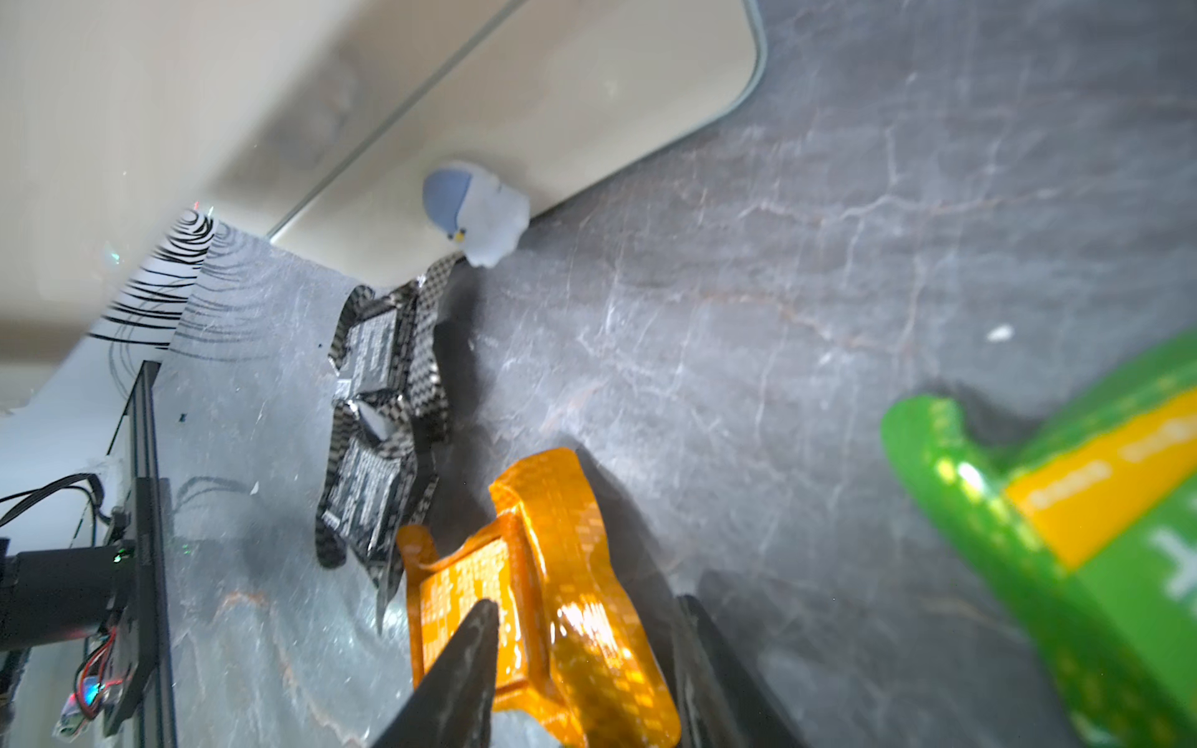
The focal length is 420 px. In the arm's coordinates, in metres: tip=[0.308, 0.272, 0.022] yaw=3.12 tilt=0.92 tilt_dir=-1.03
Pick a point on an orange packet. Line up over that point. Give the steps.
Orange packet: pixel (538, 584)
Going straight down, the gripper lands at: (591, 609)
Offset right in the picture: about -0.016 m
Offset up in the picture: about 0.004 m
Picture right, in the arm's axes = (cos(yaw), sin(yaw)) = (cos(3.12), sin(3.12)) = (-1.000, 0.022)
Picture up, in the arm's axes = (-sin(yaw), cos(yaw)) = (-0.022, -1.000)
Move = offset right * picture right + offset up * picture up = -0.016 * (-1.000, 0.022) + 0.004 * (-0.022, -1.000) = (0.016, -0.004) m
New position = tip + move = (0.308, 0.272) + (0.016, -0.004) = (0.324, 0.268) m
Length of the move = sqrt(0.016^2 + (-0.004)^2) = 0.016 m
Already lined up (within 0.02 m)? 0.016 < 0.02, so yes
